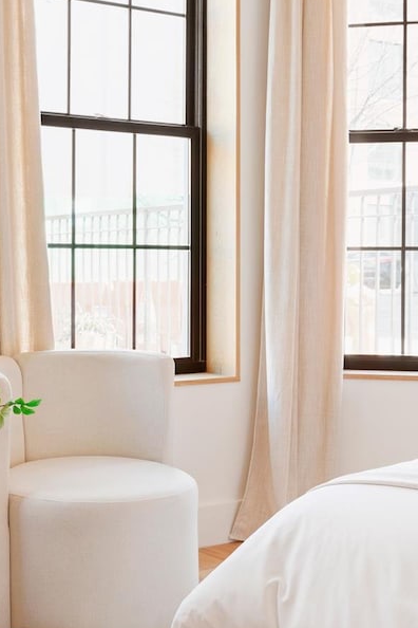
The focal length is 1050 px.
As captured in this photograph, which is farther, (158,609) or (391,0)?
(391,0)

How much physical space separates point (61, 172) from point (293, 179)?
0.95 meters

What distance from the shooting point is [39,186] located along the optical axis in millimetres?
3639

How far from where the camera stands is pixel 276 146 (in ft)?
14.1

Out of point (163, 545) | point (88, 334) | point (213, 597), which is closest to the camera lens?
point (213, 597)

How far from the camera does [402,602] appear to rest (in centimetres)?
201

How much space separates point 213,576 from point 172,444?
1.16m

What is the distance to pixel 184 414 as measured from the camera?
425cm

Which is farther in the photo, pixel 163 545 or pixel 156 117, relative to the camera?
pixel 156 117

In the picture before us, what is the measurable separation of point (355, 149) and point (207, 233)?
2.51 feet

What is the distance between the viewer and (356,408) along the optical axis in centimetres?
452

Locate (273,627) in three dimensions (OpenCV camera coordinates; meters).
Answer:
(0.13, 0.65, 2.22)

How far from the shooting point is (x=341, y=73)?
435cm

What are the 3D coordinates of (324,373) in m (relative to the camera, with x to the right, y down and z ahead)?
(0.48, 0.25, 4.40)

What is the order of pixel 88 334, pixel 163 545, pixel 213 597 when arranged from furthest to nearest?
pixel 88 334, pixel 163 545, pixel 213 597

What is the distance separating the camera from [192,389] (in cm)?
427

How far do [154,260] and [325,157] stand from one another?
0.83m

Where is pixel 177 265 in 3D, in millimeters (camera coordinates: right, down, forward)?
(-133, -206, 4474)

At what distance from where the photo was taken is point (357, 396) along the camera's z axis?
451cm

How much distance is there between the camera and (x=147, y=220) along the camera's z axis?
171 inches

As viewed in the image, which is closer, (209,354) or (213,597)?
(213,597)

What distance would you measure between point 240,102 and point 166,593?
6.87 feet

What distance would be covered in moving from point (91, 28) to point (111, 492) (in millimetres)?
1979
